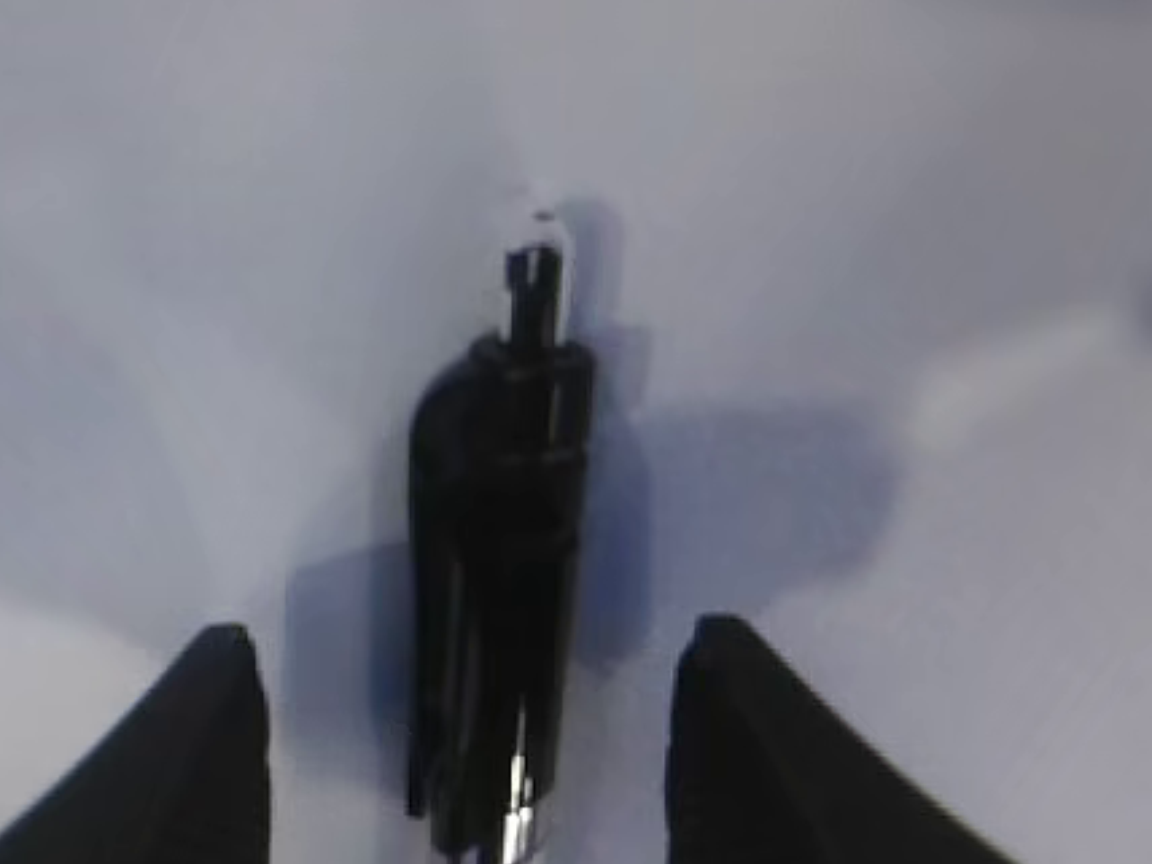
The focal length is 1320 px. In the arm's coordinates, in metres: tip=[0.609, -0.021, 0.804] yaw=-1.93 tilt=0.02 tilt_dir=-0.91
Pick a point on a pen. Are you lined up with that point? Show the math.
Pen: at (496, 598)
Going straight down, the gripper lands at: (461, 660)
Error right in the image ≈ 0.003 m
Error up in the image ≈ 0.006 m
Image right, in the arm's axes = (cos(yaw), sin(yaw)) = (cos(-1.93), sin(-1.93)) = (-0.352, -0.936)
Image up, in the arm's axes = (-sin(yaw), cos(yaw)) = (0.936, -0.352)
Move = error right × image right + error up × image up = 0.003 × (-0.352, -0.936) + 0.006 × (0.936, -0.352) = (0.005, -0.005) m
New position = tip + move = (0.609, -0.021) + (0.005, -0.005) = (0.614, -0.026) m
Length of the move = √(0.005² + (-0.005)²) = 0.007 m
Lined up (within 0.02 m)? 0.007 < 0.02, so yes
